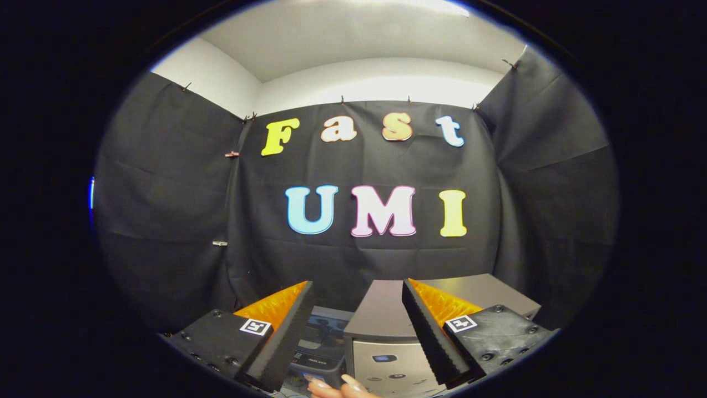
Prompt: Need to know how much deeper the surface at [264, 175] is than the washing machine @ [382, 318]. Report lengths in cm. A rough figure will do.
Response: 84 cm

Prompt: Need to know how much deeper the surface at [321, 114] is than the surface at [490, 235]. Report lengths in cm. A rough figure will do.
Response: 37 cm

Prompt: Need to know how much deeper the surface at [284, 174] is than the surface at [445, 188]. Report lengths in cm. A rough figure will do.
Response: 15 cm

Prompt: How much is the distance from the surface at [241, 160] to the washing machine @ [382, 318] (cm)? A rough figure will do.
Response: 144 cm

